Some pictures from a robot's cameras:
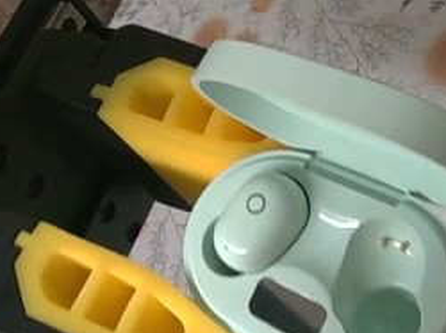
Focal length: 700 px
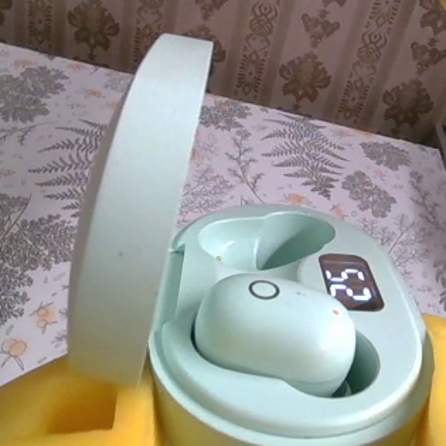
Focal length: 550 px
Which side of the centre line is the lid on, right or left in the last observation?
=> left
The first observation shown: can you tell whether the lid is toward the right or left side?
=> right
